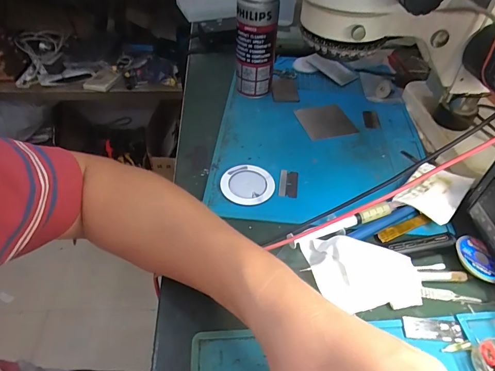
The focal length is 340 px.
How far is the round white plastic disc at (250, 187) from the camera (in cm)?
36.2
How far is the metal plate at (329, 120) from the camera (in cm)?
44.6
